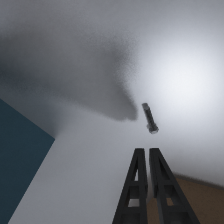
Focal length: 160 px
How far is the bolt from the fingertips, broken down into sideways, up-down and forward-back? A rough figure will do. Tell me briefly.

1 cm to the right, 1 cm up and 3 cm forward.

